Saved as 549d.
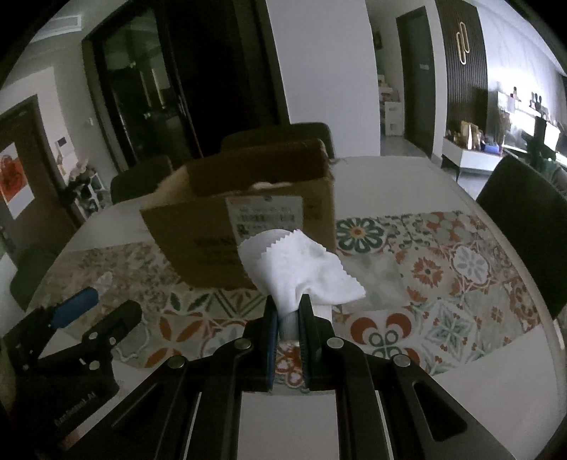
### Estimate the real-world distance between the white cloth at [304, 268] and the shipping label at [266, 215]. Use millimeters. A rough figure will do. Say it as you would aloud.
One hundred two millimetres

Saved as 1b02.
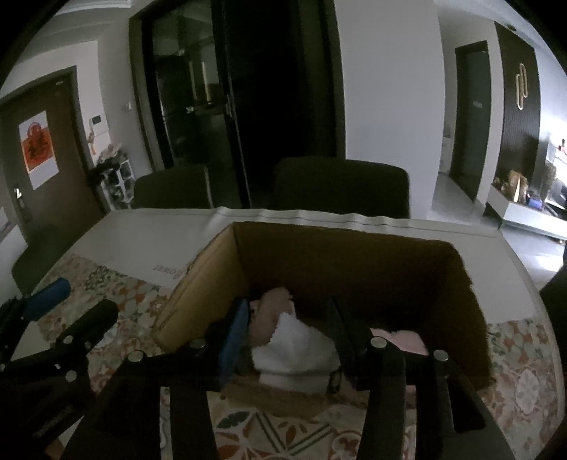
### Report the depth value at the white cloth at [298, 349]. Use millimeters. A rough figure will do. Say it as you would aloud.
One hundred eighty-four millimetres

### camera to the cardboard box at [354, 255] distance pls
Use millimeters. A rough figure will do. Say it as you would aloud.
Two hundred five millimetres

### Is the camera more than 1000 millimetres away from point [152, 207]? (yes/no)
No

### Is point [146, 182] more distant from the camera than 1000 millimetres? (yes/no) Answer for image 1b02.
No

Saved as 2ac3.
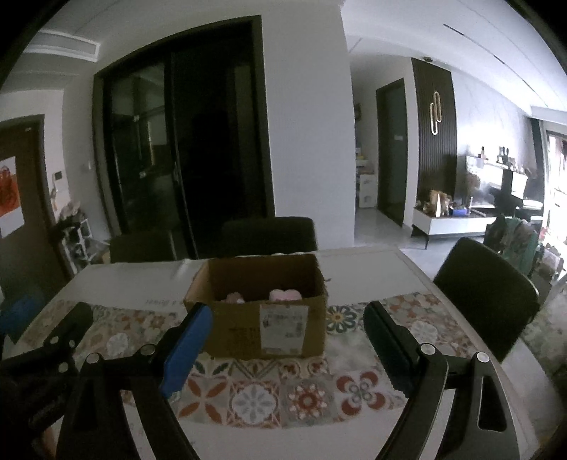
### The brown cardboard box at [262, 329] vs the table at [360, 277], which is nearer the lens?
The brown cardboard box

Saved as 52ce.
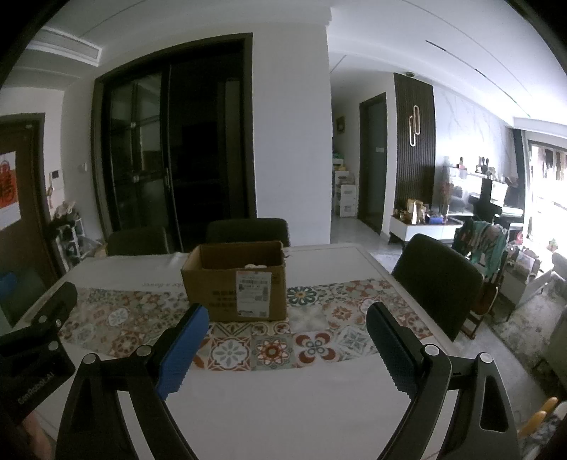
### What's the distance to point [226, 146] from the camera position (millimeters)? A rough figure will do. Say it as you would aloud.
One thousand six hundred ten millimetres

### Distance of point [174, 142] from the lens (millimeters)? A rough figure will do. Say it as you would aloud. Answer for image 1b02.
One thousand five hundred twelve millimetres

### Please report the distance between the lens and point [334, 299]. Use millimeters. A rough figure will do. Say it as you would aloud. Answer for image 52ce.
Five hundred eighty-two millimetres

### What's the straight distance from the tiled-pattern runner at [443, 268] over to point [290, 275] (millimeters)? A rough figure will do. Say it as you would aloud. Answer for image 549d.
Two hundred seventy-six millimetres

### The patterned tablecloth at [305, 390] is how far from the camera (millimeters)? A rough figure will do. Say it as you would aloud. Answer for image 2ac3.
Three hundred fifteen millimetres

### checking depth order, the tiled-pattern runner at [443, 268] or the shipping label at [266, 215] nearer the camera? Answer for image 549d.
The shipping label

